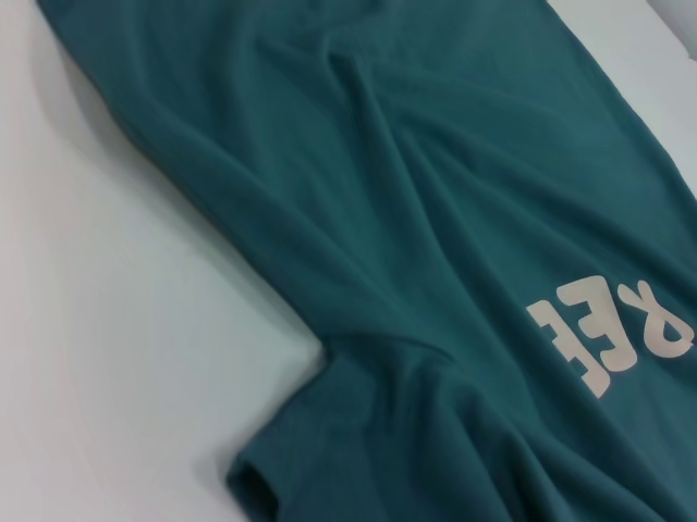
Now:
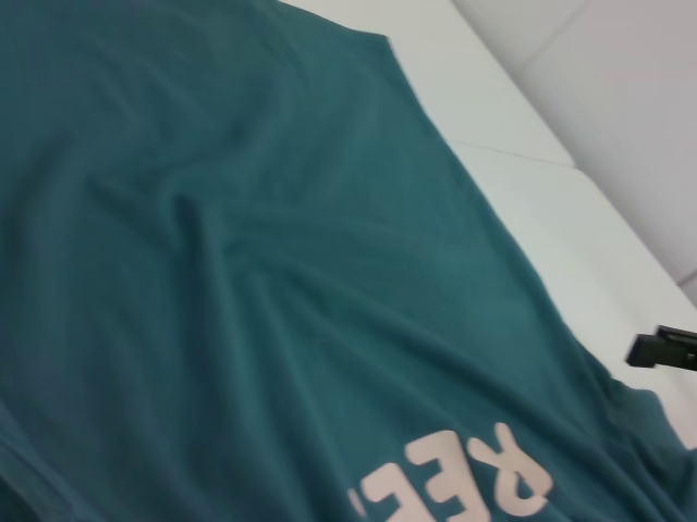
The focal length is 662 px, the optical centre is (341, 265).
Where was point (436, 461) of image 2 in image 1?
[586, 304]
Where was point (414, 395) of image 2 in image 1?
[561, 245]
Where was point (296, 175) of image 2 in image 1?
[430, 45]
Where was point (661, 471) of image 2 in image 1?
out of view
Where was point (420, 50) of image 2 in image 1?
out of view
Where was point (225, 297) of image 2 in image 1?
[387, 143]
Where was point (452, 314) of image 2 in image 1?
[587, 181]
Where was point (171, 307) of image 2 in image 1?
[341, 149]
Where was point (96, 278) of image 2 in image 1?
[277, 119]
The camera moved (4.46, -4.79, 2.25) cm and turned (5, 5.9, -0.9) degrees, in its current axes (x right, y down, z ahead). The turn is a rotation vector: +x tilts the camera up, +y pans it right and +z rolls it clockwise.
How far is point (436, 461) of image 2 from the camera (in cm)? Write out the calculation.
Match in image 1: (586, 304)
Lens distortion: small
Without the rotation = (586, 304) rotated by (-5, -5.9, 0.9) degrees = (512, 364)
Shift in y = 364 − 461 = -97 px
Pixels from centre = 364 − 265 = 99 px
Depth = (focal length × move down − pixels from centre × move ahead) ÷ shift = (662 × (-4.79) − 99 × 2.25) ÷ (-97) = (-3170.98 − 222.75) ÷ (-97) = -3393.73 ÷ (-97) = 35.0 cm
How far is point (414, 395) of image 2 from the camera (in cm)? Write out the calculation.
Match in image 1: (561, 245)
Lens distortion: small
Without the rotation = (561, 245) rotated by (-5, -5.9, 0.9) degrees = (488, 305)
Shift in y = 305 − 395 = -90 px
Pixels from centre = 305 − 265 = 40 px
Depth = (focal length × move down − pixels from centre × move ahead) ÷ shift = (662 × (-4.79) − 40 × 2.25) ÷ (-90) = (-3170.98 − 90) ÷ (-90) = -3260.98 ÷ (-90) = 36.2 cm
